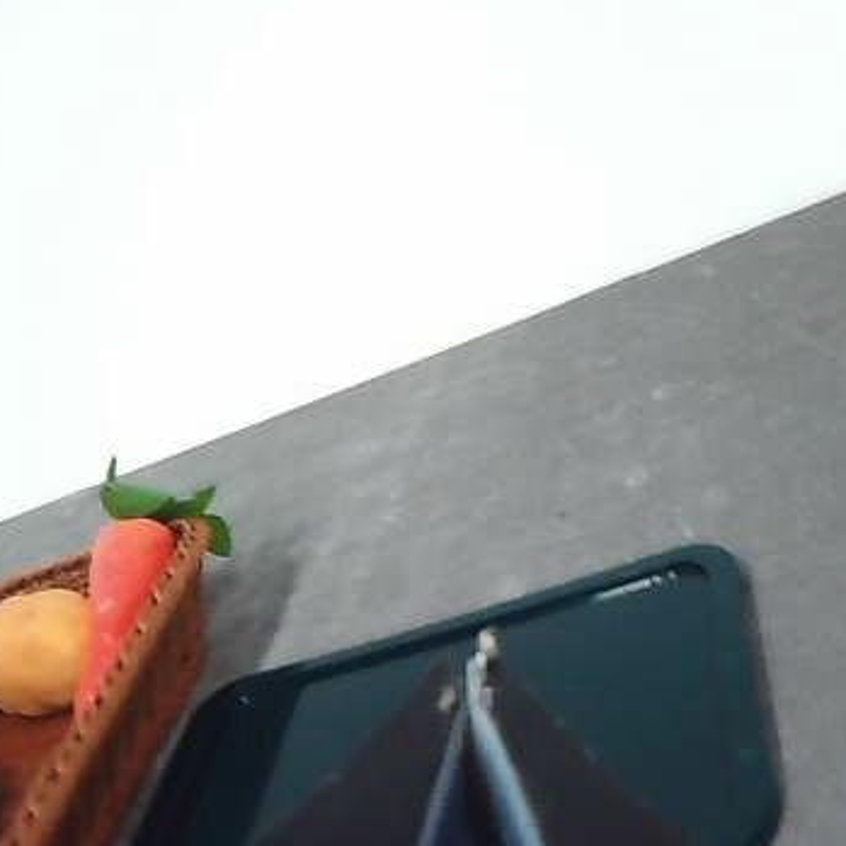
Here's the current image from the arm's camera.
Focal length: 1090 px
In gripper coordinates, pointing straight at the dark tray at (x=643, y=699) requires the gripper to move down.
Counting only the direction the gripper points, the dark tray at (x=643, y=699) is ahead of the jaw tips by 24.0 cm.
